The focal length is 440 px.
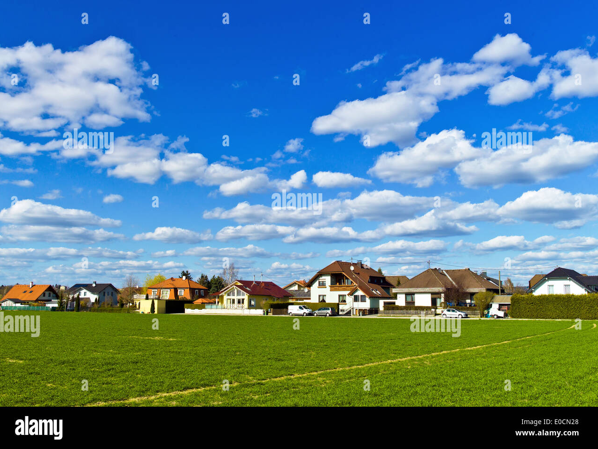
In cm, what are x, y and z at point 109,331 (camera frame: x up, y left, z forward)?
(-742, 1316, 3040)

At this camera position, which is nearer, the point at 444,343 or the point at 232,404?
the point at 232,404

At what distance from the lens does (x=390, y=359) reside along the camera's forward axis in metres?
16.0

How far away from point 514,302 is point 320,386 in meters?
54.7

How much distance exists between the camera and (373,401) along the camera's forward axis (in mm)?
9288

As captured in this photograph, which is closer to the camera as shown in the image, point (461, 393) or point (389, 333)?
point (461, 393)

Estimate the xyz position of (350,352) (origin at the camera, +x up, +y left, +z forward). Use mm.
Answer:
(-5286, -2134, 18134)

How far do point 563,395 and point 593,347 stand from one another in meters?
12.9

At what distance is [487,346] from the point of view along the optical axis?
2051cm

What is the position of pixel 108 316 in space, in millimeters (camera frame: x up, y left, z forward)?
(-13478, 27960, 64297)

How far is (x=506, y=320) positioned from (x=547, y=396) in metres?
44.6

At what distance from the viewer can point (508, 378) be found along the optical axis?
11886 millimetres

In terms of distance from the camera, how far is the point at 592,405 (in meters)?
8.98

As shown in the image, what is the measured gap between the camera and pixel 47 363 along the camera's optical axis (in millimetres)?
14380

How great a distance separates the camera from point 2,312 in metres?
65.0

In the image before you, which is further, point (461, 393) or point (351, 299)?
point (351, 299)

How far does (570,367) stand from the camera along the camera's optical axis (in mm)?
13908

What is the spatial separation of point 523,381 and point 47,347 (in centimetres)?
1830

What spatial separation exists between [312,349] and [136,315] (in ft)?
192

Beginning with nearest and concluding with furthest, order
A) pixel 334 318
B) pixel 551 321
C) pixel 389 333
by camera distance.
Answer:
pixel 389 333
pixel 551 321
pixel 334 318

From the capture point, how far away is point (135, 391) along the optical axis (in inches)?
405

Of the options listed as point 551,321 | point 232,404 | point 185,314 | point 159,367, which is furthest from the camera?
point 185,314
